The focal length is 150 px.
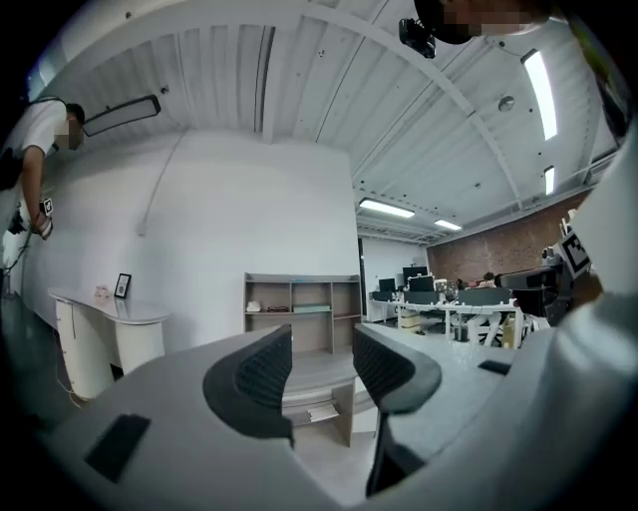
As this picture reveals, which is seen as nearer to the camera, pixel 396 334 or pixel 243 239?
pixel 396 334

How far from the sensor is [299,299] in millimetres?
1137

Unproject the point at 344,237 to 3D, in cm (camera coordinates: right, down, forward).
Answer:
(21.7, -15.5, 138.8)

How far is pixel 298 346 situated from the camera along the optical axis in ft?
3.444

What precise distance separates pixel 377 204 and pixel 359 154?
2.610ft

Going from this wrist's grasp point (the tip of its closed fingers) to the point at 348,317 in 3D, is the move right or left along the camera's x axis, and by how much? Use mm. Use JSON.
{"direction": "right", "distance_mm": 227}

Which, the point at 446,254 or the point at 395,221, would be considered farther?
the point at 446,254

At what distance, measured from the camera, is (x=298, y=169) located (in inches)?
54.50

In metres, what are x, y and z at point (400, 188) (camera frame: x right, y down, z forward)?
(1.437, -1.192, 2.429)

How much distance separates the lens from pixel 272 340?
7.8 centimetres

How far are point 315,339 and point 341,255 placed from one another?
0.743m

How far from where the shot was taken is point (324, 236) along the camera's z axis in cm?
132.2

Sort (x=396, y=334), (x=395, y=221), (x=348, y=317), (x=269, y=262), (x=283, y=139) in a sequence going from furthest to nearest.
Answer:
(x=395, y=221), (x=283, y=139), (x=348, y=317), (x=269, y=262), (x=396, y=334)

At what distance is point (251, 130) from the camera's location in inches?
51.44

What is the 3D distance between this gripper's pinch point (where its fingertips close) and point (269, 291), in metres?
1.071

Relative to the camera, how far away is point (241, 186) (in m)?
1.163

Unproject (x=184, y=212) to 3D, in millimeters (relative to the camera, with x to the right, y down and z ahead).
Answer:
(-1118, -341, 961)

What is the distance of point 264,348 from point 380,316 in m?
4.683

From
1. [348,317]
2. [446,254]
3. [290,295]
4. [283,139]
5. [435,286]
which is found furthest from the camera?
[446,254]

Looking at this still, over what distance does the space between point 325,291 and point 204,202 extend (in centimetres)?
126.4

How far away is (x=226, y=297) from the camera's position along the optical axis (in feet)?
3.167

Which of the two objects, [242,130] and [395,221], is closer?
[242,130]

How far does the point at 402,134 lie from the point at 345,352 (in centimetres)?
230.6

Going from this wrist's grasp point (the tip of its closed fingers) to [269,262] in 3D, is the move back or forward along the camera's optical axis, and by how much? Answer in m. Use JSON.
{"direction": "forward", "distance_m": 1.011}

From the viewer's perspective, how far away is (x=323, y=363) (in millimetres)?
847

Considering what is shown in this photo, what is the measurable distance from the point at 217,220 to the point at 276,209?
1.612 feet

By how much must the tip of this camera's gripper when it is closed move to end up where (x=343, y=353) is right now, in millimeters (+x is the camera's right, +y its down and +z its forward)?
(156, 689, 875)
